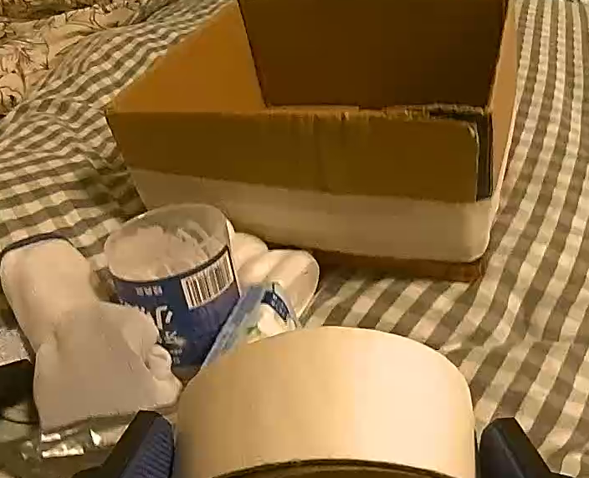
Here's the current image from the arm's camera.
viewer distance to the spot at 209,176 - 0.279 meters.
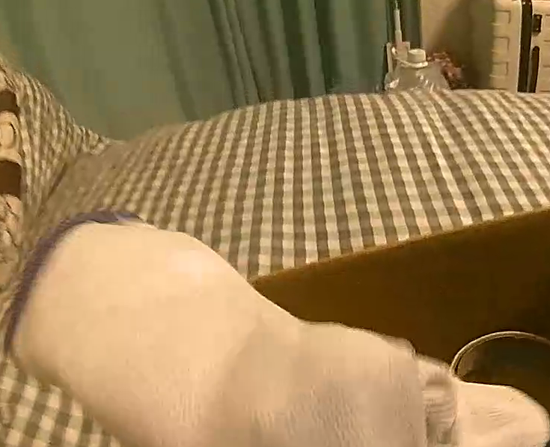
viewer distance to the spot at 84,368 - 0.083 meters.
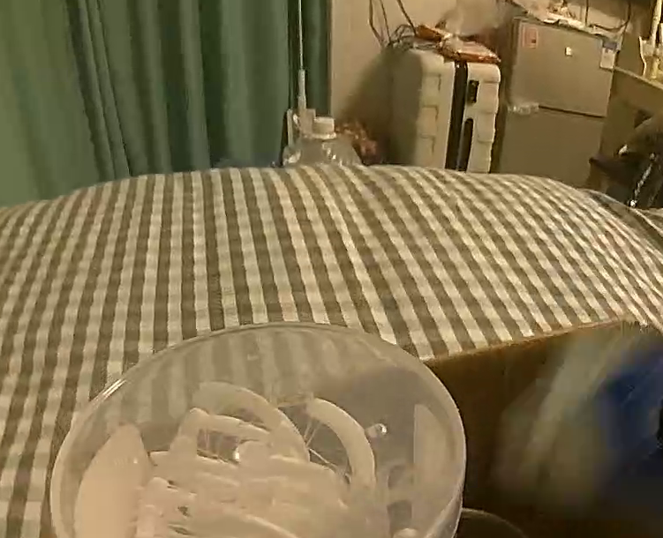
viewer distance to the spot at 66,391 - 0.282 meters.
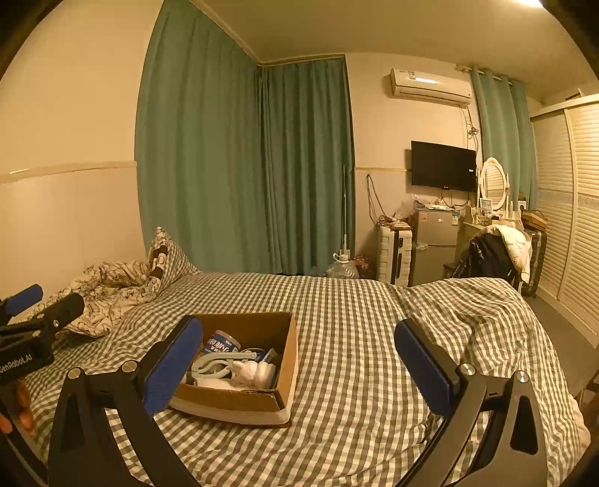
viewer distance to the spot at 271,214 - 2.369 meters.
